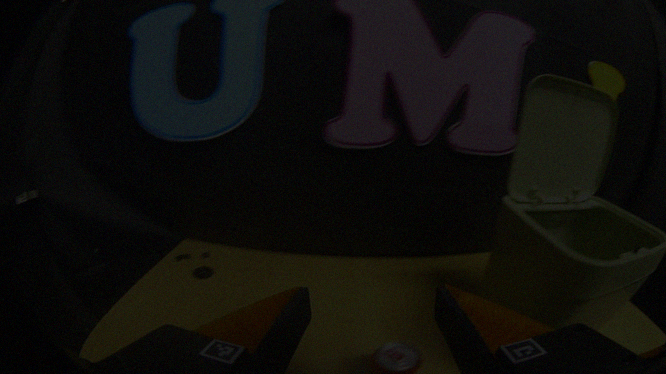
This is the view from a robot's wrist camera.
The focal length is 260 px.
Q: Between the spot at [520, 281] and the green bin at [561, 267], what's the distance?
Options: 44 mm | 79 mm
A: 79 mm
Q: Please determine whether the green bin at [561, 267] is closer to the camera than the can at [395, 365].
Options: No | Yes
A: Yes
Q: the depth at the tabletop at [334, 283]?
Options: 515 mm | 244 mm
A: 515 mm
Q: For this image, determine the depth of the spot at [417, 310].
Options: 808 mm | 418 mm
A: 418 mm
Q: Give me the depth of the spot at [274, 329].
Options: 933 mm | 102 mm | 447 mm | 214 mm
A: 102 mm
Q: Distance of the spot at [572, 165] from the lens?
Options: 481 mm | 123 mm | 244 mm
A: 244 mm
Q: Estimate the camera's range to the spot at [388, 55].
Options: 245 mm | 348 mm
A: 348 mm
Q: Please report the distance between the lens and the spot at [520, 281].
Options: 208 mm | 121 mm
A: 208 mm
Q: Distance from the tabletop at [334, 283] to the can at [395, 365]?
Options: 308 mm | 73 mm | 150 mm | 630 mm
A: 308 mm
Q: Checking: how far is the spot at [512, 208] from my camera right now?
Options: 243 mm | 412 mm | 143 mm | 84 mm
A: 243 mm
